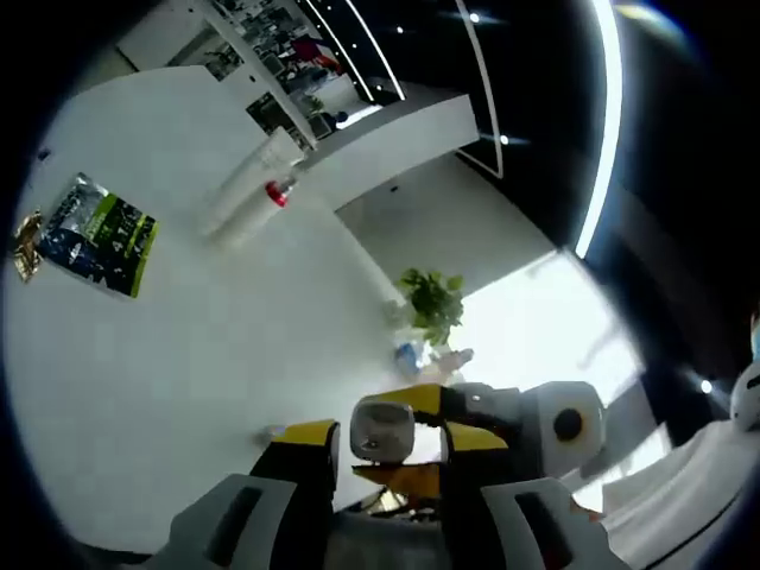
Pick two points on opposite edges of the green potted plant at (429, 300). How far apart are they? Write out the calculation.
True size ≈ 33.4 cm
Edge pixels: (429, 272), (429, 342)
Size in pixels = 342 - 272 = 70 px
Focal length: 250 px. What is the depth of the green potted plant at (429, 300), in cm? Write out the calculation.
Depth = focal length · true size / size in pixels = 250 · 33.4 / 70 = 119.3 cm
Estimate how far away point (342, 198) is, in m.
2.661
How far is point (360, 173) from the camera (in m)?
2.466
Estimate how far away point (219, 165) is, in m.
0.367
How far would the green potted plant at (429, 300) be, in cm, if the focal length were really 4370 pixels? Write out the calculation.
Depth = focal length · true size / size in pixels = 4370 · 33.4 / 70 = 2085.1 cm
